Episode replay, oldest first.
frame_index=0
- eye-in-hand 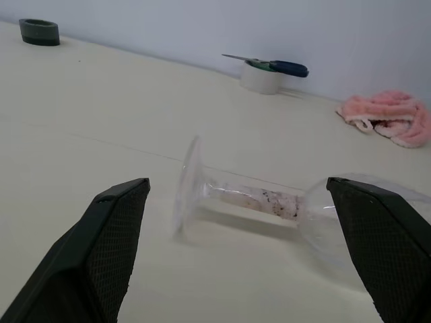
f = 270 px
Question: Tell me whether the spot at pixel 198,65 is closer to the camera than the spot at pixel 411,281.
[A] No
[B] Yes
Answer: A

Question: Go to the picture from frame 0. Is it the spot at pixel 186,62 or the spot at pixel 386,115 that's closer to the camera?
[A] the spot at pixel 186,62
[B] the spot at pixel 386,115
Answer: B

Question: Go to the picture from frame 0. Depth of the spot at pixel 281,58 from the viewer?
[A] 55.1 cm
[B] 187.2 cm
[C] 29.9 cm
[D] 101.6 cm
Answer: A

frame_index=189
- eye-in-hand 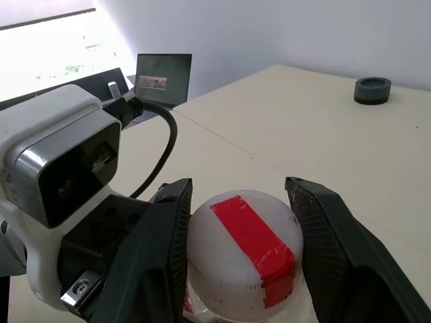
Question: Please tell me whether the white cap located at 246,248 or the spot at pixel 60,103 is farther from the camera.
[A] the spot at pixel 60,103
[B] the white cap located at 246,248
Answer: A

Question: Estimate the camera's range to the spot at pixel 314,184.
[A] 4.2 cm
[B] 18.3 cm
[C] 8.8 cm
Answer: C

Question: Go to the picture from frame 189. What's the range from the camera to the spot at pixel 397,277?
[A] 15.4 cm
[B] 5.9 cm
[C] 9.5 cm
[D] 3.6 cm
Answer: B

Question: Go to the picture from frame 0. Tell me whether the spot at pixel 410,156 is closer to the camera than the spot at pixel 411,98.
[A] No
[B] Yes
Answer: B

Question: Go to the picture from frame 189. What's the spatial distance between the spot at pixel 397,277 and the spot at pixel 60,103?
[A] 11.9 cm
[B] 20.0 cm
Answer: A

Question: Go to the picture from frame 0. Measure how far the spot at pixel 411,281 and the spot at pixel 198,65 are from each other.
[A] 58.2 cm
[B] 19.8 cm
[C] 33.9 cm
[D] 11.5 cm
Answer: A

